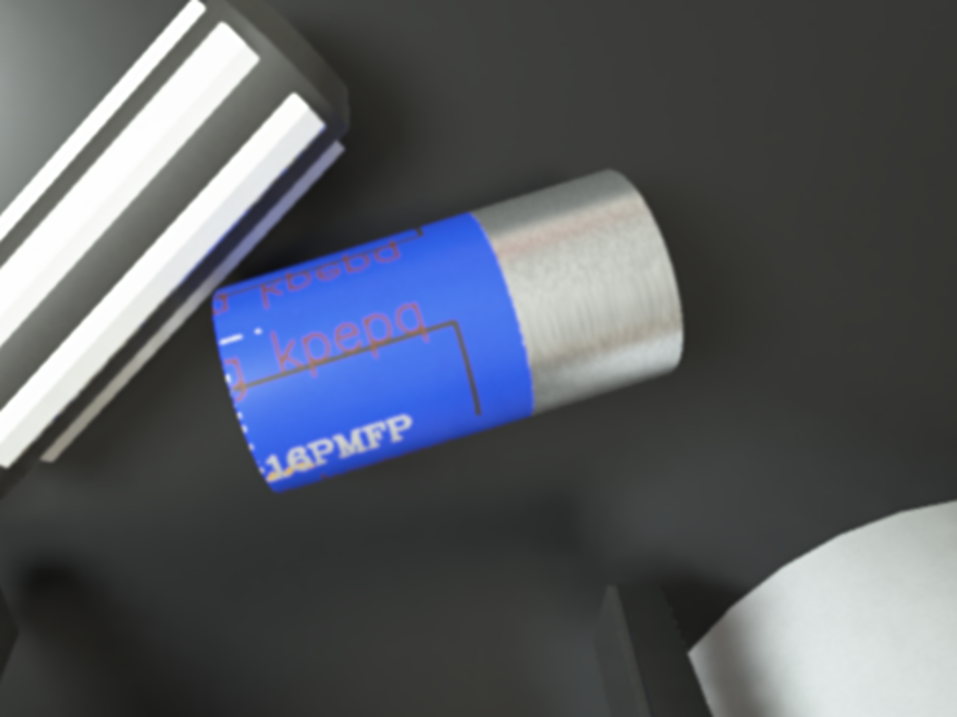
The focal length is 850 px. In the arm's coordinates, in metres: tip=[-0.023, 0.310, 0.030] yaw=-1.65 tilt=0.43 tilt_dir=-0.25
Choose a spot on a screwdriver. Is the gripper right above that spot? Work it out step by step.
Screwdriver: pixel (83, 277)
Going straight down, the gripper lands at: (303, 570)
Gap right in the image ≈ -0.023 m
Gap up in the image ≈ 0.046 m
Image right, in the arm's axes = (cos(yaw), sin(yaw)) = (cos(-1.65), sin(-1.65)) = (-0.079, -0.997)
Image up, in the arm's axes = (-sin(yaw), cos(yaw)) = (0.997, -0.079)
Move = gap right × image right + gap up × image up = -0.023 × (-0.079, -0.997) + 0.046 × (0.997, -0.079) = (0.048, 0.019) m
Target = tip + move = (-0.023, 0.310) + (0.048, 0.019) = (0.025, 0.329) m
Length of the move = √(0.048² + 0.019²) = 0.052 m
Lined up (within 0.02 m)? 0.052 ≥ 0.02, so no
